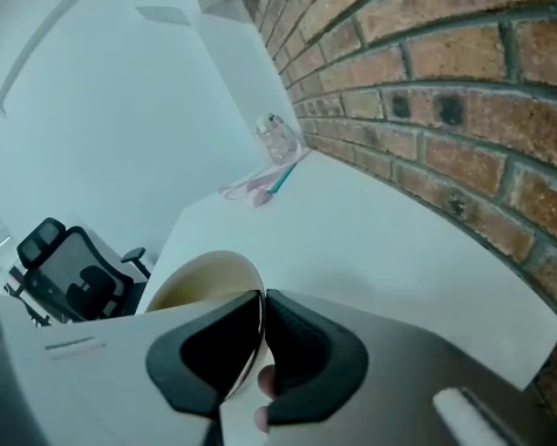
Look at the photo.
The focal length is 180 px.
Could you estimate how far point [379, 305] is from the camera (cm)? 17.8 centimeters
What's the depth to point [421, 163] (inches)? 8.2 inches
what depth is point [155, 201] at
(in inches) 32.0 inches
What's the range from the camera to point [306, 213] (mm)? 355 millimeters
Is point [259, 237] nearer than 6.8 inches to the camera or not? nope
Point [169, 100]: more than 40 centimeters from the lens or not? yep
